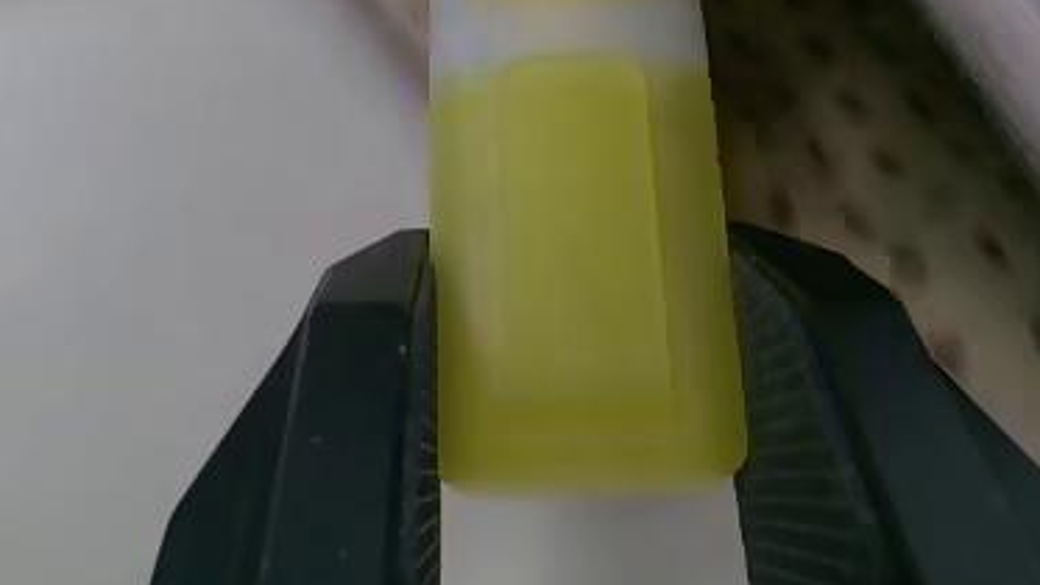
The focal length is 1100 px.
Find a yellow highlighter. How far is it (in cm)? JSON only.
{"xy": [589, 369], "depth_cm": 8.3}
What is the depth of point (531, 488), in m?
0.08
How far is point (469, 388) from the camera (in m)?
0.08
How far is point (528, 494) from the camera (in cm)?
8.2
